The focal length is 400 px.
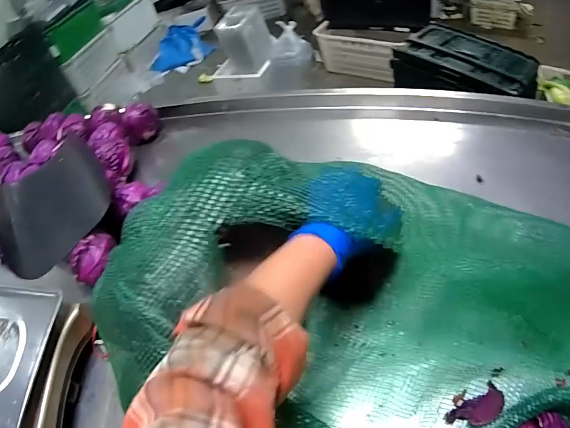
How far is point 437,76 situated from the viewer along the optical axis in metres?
1.436

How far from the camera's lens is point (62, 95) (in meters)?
2.065

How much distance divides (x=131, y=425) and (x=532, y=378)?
0.465 metres

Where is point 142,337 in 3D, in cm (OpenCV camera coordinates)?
(-13.7, 11.6, 35.0)

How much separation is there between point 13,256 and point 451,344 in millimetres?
711

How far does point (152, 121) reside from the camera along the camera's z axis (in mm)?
846

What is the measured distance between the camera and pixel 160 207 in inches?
15.73

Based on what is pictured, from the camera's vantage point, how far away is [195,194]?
407 mm

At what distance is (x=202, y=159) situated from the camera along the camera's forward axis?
0.442 meters

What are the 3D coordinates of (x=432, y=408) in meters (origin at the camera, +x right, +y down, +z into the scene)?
(0.182, 0.231, 0.417)

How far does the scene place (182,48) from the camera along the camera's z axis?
2553mm

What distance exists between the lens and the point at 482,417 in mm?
385

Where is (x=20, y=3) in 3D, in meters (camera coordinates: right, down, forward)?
(-1.530, -1.297, 1.711)

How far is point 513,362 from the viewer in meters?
0.422
